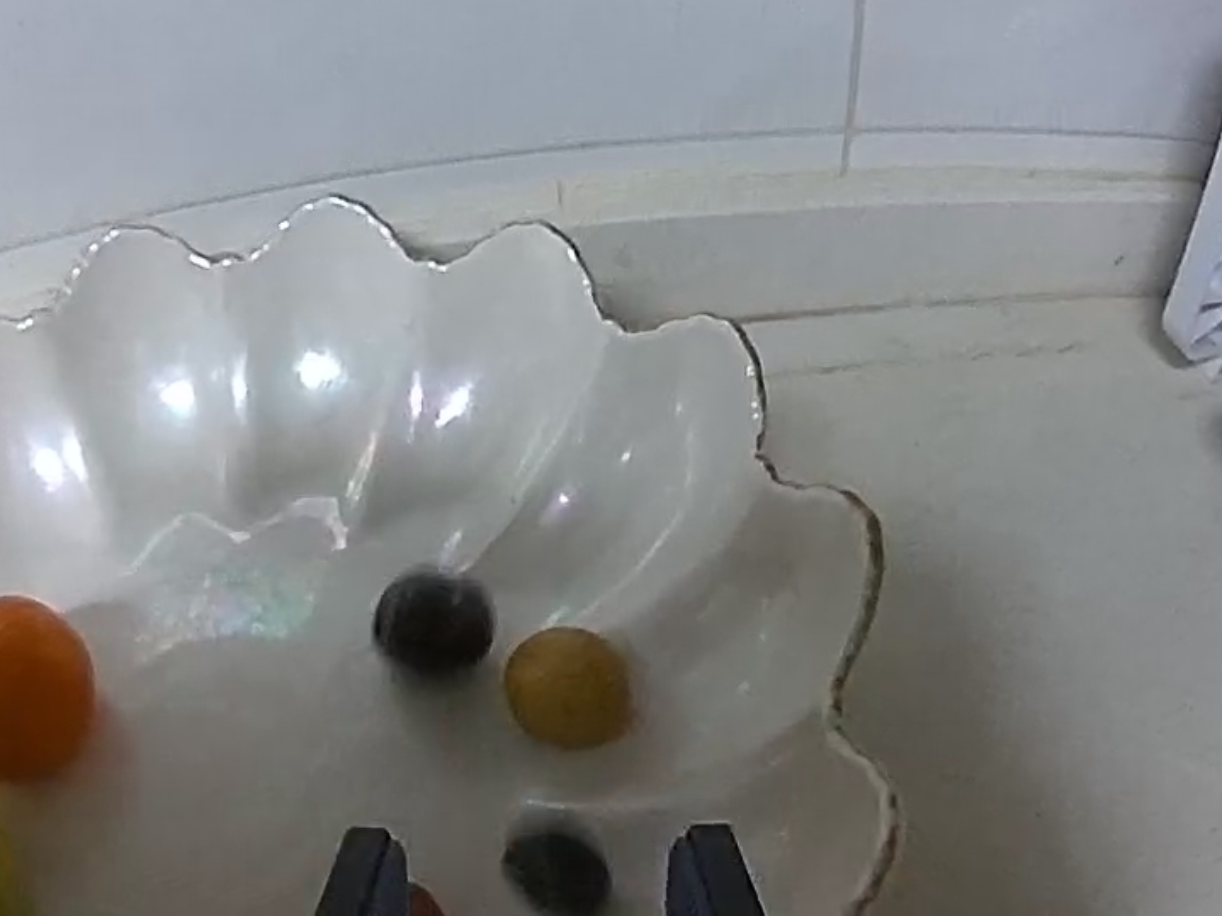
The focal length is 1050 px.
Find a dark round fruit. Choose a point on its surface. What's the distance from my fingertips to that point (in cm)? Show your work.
Where the fingertips would meet: at (543, 862), depth: about 12.9 cm
Dark round fruit: at (432, 622), depth: about 23.9 cm
Forward = object depth - fingertip depth = 23.9 - 12.9 = 11.0 cm
Right of the fingertips: about -2.4 cm
Down from the fingertips: about -2.5 cm
Straight-line distance = sqrt(forward^2 + right^2 + down^2) = sqrt(11.0^2 + (-2.4)^2 + (-2.5)^2) = 11.5 cm
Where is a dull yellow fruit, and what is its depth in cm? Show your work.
Position in the image: (570, 687)
Edges: (503, 689), (633, 689)
Apparent size = 633 - 503 = 130 px
Actual size: about 2.8 cm
Distance = focal length * actual size / apparent size = 1050 * 2.8 / 130 = 22.6 cm
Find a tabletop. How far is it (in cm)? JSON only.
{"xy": [1114, 765], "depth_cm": 22.7}
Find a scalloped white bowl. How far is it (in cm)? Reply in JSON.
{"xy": [248, 356], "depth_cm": 28.3}
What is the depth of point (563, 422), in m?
0.255
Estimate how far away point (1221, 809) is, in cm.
21.5
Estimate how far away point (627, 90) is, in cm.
29.4
